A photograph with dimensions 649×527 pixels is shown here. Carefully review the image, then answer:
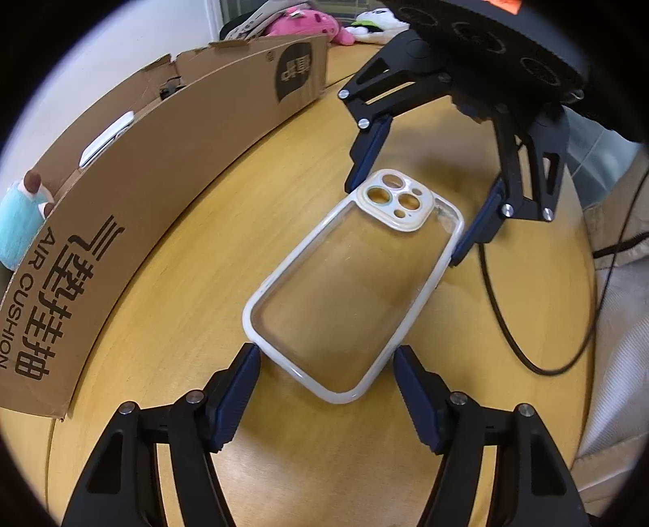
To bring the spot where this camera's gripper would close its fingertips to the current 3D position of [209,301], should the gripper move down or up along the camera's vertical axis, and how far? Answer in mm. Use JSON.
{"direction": "up", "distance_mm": 22}

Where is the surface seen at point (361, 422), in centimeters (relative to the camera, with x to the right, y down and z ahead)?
(1.8, 7.4, 11.4)

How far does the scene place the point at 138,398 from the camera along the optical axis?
0.11m

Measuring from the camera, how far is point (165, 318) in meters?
0.13

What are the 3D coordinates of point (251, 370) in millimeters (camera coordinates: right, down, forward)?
(-34, 41, 104)

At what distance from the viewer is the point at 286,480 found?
99 mm

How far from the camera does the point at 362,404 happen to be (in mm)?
118

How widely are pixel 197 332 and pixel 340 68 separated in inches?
17.04

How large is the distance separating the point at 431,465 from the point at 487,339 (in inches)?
3.39

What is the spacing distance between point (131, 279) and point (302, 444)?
0.536 feet

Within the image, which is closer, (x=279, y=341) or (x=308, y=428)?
(x=308, y=428)

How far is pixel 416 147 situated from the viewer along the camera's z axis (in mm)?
208

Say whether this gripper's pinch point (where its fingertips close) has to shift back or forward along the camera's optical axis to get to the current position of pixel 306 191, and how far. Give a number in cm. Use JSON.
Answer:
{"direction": "forward", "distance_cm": 4.7}

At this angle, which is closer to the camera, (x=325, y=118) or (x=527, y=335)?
(x=527, y=335)

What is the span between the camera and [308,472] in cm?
10.2

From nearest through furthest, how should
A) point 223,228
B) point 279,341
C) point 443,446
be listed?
point 443,446, point 279,341, point 223,228

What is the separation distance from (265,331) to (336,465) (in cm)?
8.4

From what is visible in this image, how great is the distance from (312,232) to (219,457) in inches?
5.85

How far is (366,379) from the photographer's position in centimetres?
12.0

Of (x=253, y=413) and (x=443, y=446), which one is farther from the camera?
(x=253, y=413)

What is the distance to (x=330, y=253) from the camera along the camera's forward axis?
0.510 ft

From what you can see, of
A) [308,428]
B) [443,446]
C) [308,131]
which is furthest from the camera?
[308,131]

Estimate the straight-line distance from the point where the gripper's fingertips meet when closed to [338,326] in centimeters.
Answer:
1.3

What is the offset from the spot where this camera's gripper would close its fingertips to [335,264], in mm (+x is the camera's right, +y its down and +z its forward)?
(6, -45, 22)

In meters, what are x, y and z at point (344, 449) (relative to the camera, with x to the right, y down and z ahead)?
(0.009, 0.088, 0.107)

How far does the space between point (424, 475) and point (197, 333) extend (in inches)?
6.11

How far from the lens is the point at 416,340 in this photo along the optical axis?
0.13 meters
